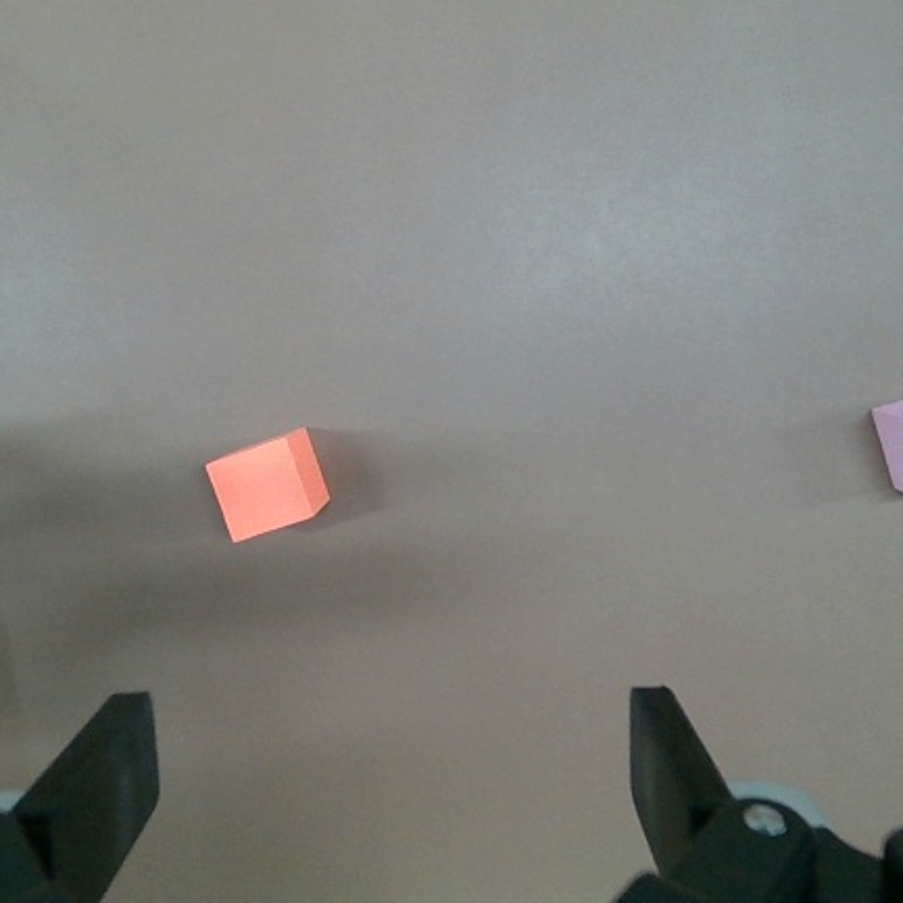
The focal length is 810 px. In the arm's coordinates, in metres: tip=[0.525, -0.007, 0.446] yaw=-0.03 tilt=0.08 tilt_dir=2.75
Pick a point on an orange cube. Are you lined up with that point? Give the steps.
Orange cube: at (270, 486)
Spot straight below the gripper: (475, 433)
Error right in the image ≈ -0.141 m
Error up in the image ≈ -0.029 m
Image right, in the arm's axes = (cos(yaw), sin(yaw)) = (cos(-0.03), sin(-0.03)) = (1.000, -0.030)
Image up, in the arm's axes = (-sin(yaw), cos(yaw)) = (0.030, 1.000)
Move = error right × image right + error up × image up = -0.141 × (1.000, -0.030) + (-0.029) × (0.030, 1.000) = (-0.142, -0.025) m
New position = tip + move = (0.525, -0.007) + (-0.142, -0.025) = (0.383, -0.032) m
Distance to move = √((-0.142)² + (-0.025)²) = 0.144 m
Lined up (within 0.02 m)? 0.144 ≥ 0.02, so no
